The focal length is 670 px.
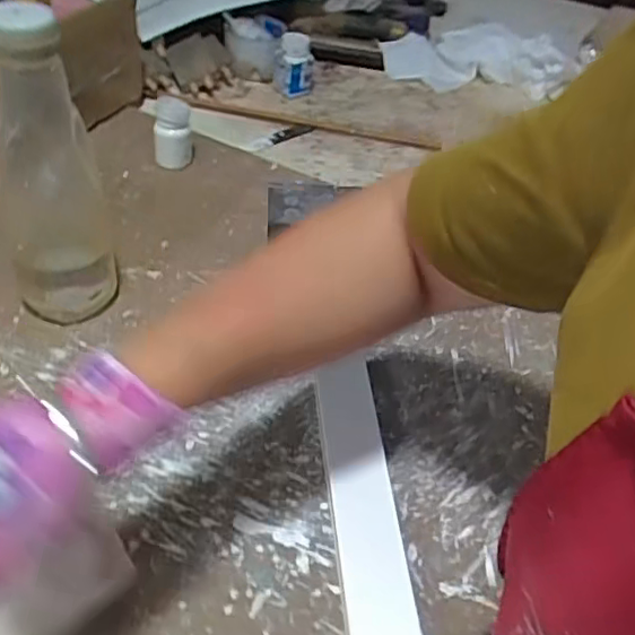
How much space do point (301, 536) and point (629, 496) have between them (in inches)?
10.17

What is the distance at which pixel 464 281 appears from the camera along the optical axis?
1.091ft

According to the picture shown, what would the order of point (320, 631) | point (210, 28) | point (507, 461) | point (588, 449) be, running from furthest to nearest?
1. point (210, 28)
2. point (507, 461)
3. point (320, 631)
4. point (588, 449)

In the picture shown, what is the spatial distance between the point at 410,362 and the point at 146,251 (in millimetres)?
263

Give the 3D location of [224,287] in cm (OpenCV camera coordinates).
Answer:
(-8.4, -2.7, 60.2)

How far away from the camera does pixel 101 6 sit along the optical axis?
75.7cm

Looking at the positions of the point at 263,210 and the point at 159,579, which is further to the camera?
the point at 263,210

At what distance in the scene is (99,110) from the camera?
0.842 m

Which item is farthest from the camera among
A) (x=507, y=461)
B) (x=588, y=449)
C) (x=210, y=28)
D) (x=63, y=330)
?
(x=210, y=28)

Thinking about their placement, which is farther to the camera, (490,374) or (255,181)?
(255,181)

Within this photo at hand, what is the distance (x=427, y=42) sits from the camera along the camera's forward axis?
0.919 meters

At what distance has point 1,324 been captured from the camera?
1.739 ft

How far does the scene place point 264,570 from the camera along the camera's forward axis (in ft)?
1.328

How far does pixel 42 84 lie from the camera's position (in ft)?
1.396

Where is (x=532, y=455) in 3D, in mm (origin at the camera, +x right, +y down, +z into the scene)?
(155, 100, 482)

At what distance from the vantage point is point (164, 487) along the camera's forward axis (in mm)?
437

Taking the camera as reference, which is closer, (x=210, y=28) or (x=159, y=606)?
(x=159, y=606)

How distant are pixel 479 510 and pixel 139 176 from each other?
480 mm

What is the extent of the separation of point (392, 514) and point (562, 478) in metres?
0.218

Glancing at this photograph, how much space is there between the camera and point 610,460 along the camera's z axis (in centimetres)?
21.3

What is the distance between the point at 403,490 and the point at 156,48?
69.8cm

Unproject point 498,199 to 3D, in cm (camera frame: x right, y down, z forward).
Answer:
(7.8, -5.1, 29.0)

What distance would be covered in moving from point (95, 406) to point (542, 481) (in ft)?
0.584
